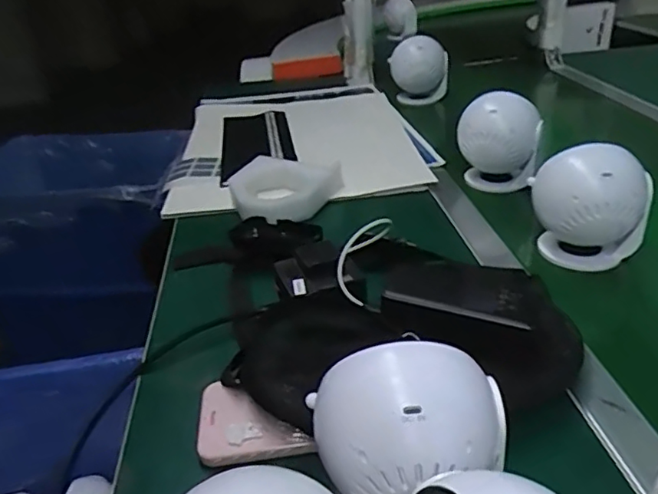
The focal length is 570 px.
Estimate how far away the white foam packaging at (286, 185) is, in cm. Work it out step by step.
Opposite edges: (228, 179), (341, 187)
Physical size ≈ 15.4 cm
Size in pixels = √((341 - 228)² + (187 - 179)²) = 113 px
Distance = focal length · physical size / size in pixels = 570 · 15.4 / 113 = 77.7 cm
